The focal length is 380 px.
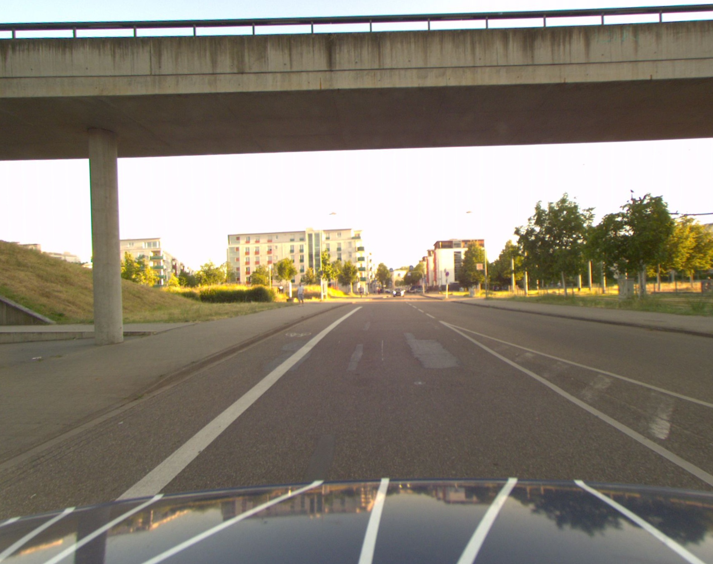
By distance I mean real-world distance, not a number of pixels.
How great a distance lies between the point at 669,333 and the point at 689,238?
40694mm

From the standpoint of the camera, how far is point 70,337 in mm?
12027

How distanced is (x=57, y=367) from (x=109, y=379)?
2.14 m

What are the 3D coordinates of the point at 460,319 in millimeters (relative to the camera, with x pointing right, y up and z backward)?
(4912, -1740, -17048)

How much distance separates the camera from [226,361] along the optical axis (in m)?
8.66

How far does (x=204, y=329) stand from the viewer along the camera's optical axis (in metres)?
14.0

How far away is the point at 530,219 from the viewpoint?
89.2 feet

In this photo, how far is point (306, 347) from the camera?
10.2 meters

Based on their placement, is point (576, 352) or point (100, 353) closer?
point (576, 352)

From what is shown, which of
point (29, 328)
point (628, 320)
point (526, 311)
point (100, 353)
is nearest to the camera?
point (100, 353)

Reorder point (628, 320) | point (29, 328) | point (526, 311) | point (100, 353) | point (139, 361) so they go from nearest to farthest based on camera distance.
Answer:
point (139, 361), point (100, 353), point (628, 320), point (29, 328), point (526, 311)

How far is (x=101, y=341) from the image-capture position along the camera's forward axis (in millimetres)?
10073

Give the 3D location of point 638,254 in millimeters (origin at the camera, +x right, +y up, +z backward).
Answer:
(14507, 1431, -18211)

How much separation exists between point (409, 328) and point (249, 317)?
8730mm

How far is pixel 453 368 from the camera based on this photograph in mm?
7208

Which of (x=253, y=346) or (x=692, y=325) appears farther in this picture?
(x=692, y=325)

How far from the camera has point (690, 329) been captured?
432 inches

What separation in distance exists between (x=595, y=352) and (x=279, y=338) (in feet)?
28.9

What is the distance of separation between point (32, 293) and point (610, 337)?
23023 mm

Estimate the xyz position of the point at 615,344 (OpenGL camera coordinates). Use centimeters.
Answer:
(693, -166, -944)

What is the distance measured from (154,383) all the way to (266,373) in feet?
5.94

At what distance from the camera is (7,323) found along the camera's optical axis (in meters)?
15.5

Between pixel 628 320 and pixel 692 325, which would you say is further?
pixel 628 320
